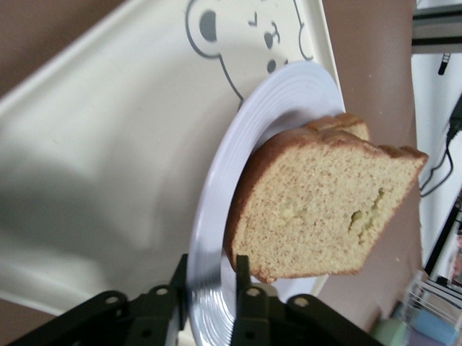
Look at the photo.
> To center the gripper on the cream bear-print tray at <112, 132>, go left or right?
Should be left.
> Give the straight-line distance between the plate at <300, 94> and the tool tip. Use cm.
roughly 12.6 centimetres
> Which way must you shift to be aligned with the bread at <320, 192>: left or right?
That's right.
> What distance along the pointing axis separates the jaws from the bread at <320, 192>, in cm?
Around 1.8 centimetres to go.
